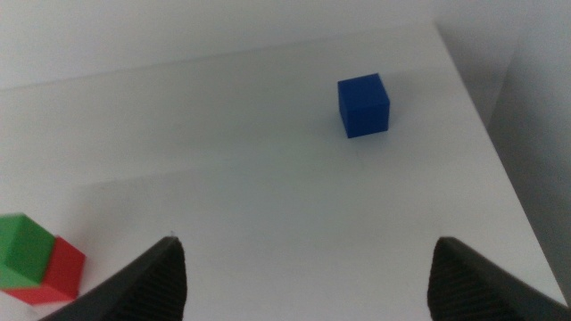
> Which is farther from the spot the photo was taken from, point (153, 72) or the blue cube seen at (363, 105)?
Point (153, 72), by depth.
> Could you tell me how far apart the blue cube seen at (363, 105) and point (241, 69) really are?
approx 23.0 centimeters
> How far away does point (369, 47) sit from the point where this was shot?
I'd estimate 60.3 centimeters.
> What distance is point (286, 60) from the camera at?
About 61.4 centimeters.
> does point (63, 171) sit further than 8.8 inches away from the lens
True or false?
true
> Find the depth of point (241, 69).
61.5 centimeters or so.
